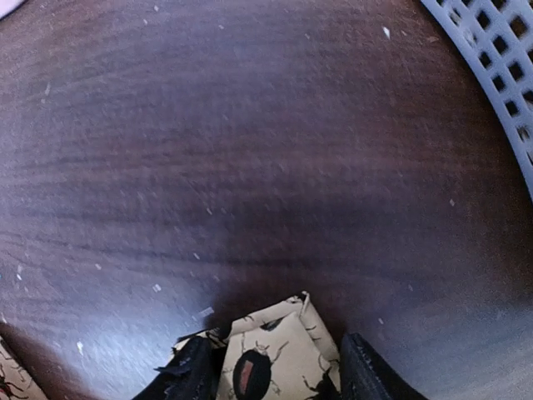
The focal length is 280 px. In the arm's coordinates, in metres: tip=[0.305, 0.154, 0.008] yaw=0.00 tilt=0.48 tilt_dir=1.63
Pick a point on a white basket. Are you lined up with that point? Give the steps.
White basket: pixel (491, 31)
Where the gripper would land: (274, 350)
Error right in the picture ≈ 0.083 m
Error up in the picture ≈ 0.111 m
Picture right, in the arm's axes = (cos(yaw), sin(yaw)) = (cos(0.00), sin(0.00)) = (1.000, 0.000)
Picture up, in the arm's axes = (-sin(yaw), cos(yaw)) = (0.000, 1.000)
Move = error right × picture right + error up × picture up = 0.083 × (1.000, 0.000) + 0.111 × (0.000, 1.000) = (0.083, 0.111) m
Target = tip + move = (0.305, 0.154) + (0.083, 0.111) = (0.388, 0.265) m
Length of the move = √(0.083² + 0.111²) = 0.139 m
Lined up (within 0.02 m)? 0.139 ≥ 0.02, so no
